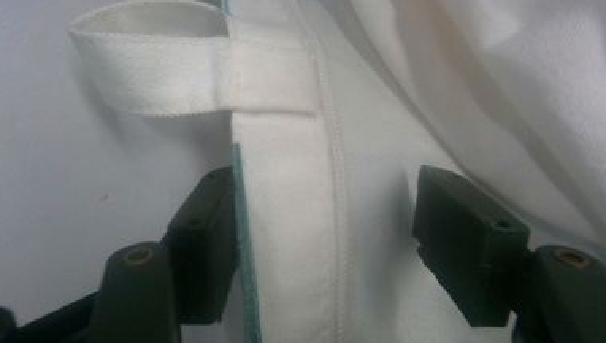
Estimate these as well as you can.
From the lens, the surface at (329, 37) is about 15.2 cm away.
Judging by eye, the surface at (81, 226) is 11.2 cm from the camera.
The surface at (500, 280) lies at roughly 7.1 cm from the camera.
